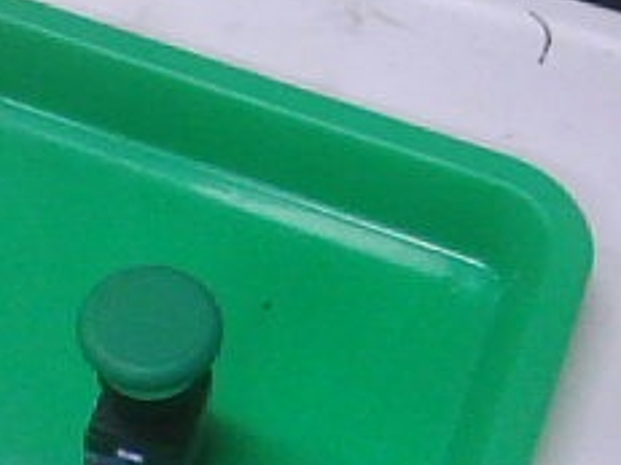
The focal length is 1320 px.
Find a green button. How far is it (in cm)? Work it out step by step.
Position in the image: (151, 318)
Endpoints: (102, 378), (197, 283)
Size in pixels = sqrt((197 - 102)^2 + (378 - 283)^2) = 134 px
True size: about 3.6 cm
Distance from the camera = focal length * true size / size in pixels = 1320 * 3.6 / 134 = 35.5 cm
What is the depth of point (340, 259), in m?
0.45
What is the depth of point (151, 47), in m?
0.46
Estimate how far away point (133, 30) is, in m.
0.51
